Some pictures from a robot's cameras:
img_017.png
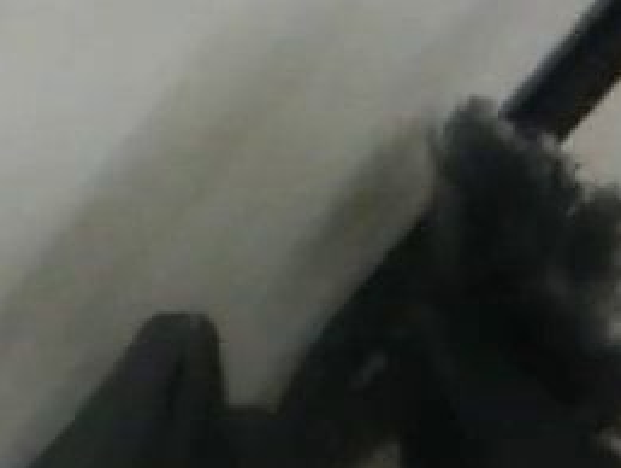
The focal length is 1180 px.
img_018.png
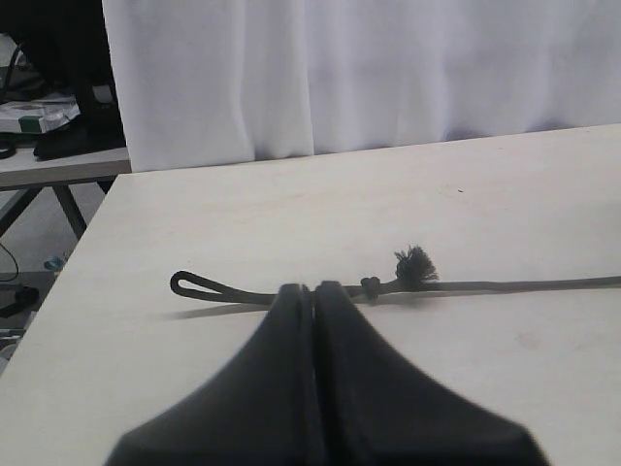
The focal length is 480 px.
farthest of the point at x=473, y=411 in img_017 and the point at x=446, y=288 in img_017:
the point at x=446, y=288 in img_017
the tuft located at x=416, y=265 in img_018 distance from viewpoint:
439 millimeters
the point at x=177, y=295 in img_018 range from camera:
438 millimeters
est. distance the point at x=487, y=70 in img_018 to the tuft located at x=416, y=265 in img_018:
371 millimeters
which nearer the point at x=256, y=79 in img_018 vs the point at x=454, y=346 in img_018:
the point at x=454, y=346 in img_018
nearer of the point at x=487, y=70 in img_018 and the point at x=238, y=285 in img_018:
the point at x=238, y=285 in img_018
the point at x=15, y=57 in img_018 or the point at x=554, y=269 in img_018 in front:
the point at x=554, y=269 in img_018
